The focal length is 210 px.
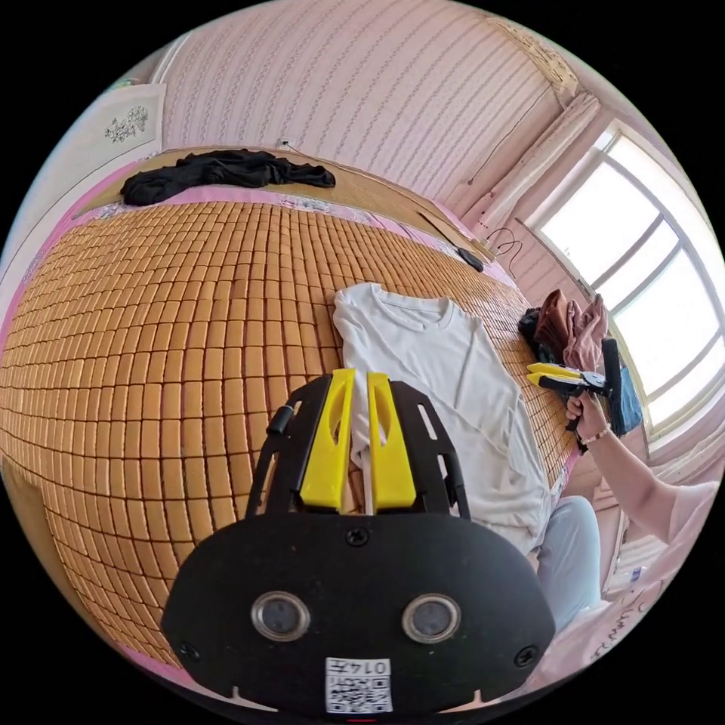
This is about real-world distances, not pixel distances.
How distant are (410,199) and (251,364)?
4.249 ft

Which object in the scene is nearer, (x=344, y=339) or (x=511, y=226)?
(x=344, y=339)

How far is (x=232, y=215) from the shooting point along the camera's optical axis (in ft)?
1.048

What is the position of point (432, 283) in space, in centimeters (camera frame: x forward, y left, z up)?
(49.4, -16.5, 21.5)

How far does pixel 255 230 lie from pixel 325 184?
0.478 metres

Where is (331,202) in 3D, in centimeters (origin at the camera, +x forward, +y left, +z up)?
(53.3, 10.7, 51.3)

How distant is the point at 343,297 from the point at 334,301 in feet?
0.050

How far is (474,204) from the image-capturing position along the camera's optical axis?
1371 millimetres

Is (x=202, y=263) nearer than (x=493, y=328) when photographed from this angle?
Yes

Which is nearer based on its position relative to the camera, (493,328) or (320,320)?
(320,320)

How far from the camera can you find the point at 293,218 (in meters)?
0.394

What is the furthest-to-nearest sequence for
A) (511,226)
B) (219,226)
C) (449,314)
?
(511,226)
(449,314)
(219,226)

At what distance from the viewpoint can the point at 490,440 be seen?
30.9cm

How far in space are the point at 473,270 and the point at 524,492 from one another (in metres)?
0.771

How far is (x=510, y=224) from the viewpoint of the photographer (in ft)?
4.176

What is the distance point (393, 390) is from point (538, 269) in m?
1.865

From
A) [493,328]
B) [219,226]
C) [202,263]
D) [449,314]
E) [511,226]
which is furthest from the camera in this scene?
[511,226]

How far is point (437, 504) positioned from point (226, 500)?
0.181 meters

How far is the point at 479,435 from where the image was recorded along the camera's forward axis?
11.88 inches

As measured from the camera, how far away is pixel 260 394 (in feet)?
0.658

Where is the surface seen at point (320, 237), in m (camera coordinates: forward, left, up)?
(0.401, 0.099, 0.283)

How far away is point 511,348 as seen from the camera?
21.40 inches

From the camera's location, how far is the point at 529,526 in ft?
0.828
